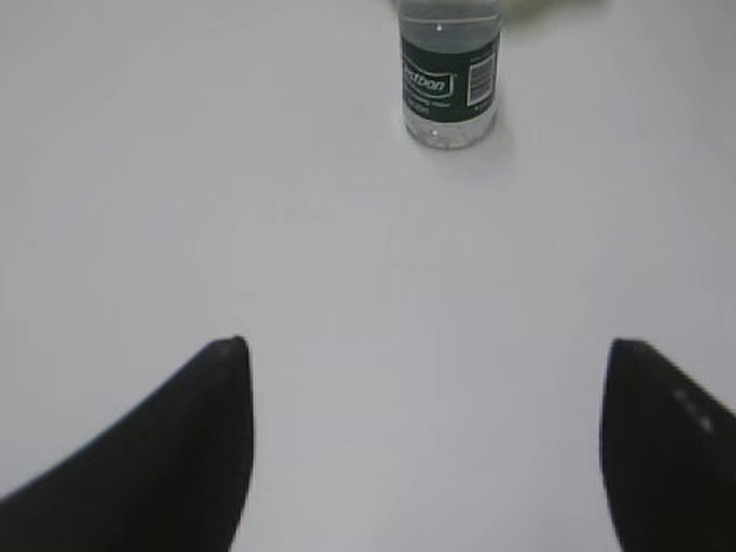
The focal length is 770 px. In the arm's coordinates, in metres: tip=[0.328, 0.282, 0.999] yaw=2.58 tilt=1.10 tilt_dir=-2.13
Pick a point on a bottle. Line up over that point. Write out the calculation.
Bottle: at (448, 27)
Spot straight below the gripper: below the picture
Error right in the picture ~ 0.017 m
Error up in the picture ~ 0.288 m
Picture right, in the arm's axes = (cos(yaw), sin(yaw)) = (cos(2.58), sin(2.58)) = (-0.846, 0.533)
Picture up, in the arm's axes = (-sin(yaw), cos(yaw)) = (-0.533, -0.846)
Move = error right * picture right + error up * picture up = 0.017 * (-0.846, 0.533) + 0.288 * (-0.533, -0.846) = (-0.168, -0.235) m
Target = tip + move = (0.328, 0.282) + (-0.168, -0.235) = (0.160, 0.047) m
Distance to move = sqrt((-0.168)**2 + (-0.235)**2) = 0.289 m
Lined up already (within 0.02 m)? 0.289 >= 0.02, so no
